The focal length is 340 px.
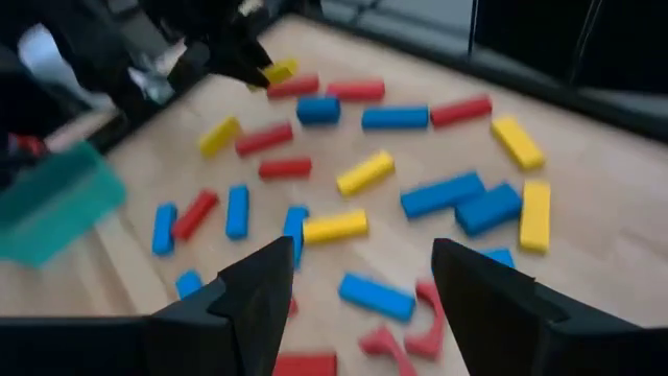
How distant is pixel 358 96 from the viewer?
1.707ft

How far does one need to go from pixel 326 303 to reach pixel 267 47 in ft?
1.78

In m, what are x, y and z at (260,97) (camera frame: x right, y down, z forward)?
(-0.134, -0.165, 0.600)

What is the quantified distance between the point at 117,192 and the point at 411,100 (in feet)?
1.57

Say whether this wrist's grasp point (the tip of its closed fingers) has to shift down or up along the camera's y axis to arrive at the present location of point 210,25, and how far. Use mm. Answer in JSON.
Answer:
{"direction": "up", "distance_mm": 205}

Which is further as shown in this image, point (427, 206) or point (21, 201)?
point (21, 201)

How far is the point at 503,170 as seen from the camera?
0.40 metres

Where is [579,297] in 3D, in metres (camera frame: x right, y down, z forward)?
(0.223, 0.097, 0.306)

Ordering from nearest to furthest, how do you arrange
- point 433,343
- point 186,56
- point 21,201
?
point 433,343
point 186,56
point 21,201

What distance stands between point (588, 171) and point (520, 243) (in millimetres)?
124

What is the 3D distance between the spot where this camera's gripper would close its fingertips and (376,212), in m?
0.30

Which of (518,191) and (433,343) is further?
(518,191)

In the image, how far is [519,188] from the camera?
0.38 meters

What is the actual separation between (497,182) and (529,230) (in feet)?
0.24

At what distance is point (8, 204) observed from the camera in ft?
1.75

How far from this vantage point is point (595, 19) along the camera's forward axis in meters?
1.19

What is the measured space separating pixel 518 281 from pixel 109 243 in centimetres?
57.3

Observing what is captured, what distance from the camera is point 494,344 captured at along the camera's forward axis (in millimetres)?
73

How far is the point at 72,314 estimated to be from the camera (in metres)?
0.45

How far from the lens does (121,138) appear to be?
2.076 feet

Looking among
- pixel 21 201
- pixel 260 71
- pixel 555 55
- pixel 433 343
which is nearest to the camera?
pixel 433 343

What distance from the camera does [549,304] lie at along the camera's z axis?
63 millimetres

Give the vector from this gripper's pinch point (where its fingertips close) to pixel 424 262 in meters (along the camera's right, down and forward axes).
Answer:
(0.084, 0.059, 0.251)

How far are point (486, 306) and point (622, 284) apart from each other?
1.064 ft

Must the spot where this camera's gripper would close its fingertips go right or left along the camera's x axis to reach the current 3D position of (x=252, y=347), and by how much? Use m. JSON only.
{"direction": "left", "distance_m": 0.027}

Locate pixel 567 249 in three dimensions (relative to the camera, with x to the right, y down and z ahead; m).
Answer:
(0.228, 0.058, 0.330)

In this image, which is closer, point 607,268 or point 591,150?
point 607,268
